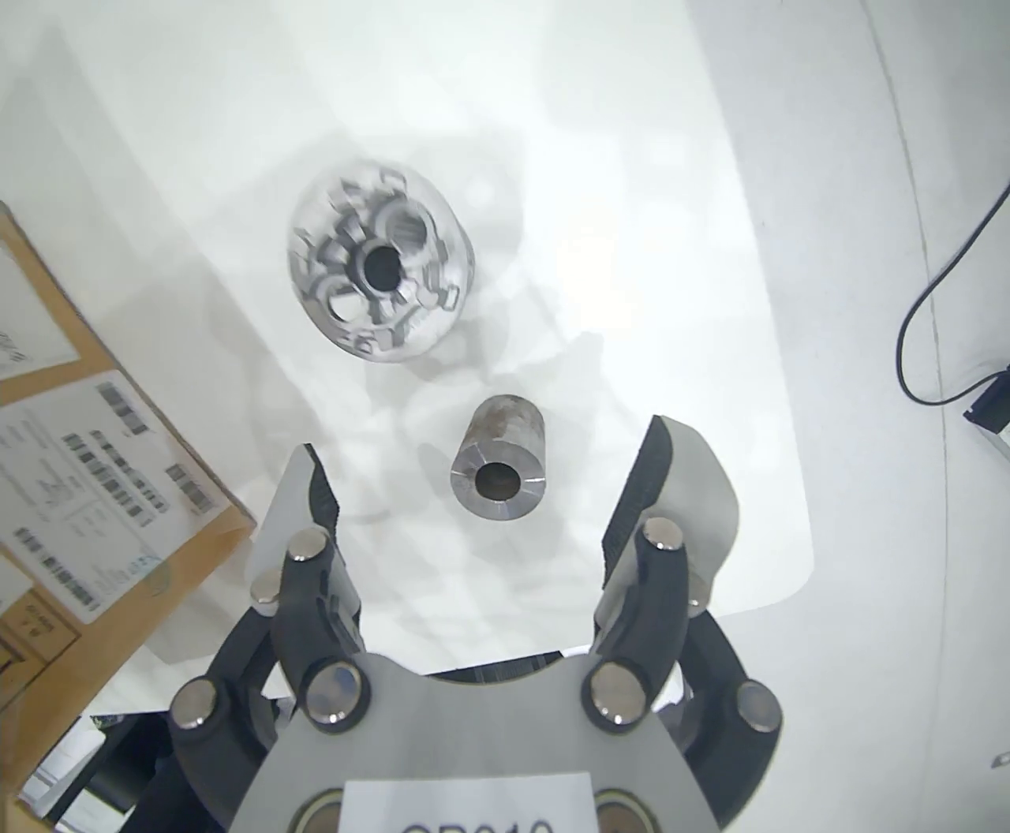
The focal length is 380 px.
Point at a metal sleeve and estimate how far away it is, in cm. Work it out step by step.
Pixel: (506, 443)
Endpoints: (455, 457), (545, 457)
Apparent size = 545 − 455 = 90 px
True size ≈ 3.5 cm
Distance from the camera = focal length × true size / apparent size = 380 × 3.5 / 90 = 14.8 cm
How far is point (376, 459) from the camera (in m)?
0.212
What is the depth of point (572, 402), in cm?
18.5
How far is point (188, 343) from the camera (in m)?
0.199
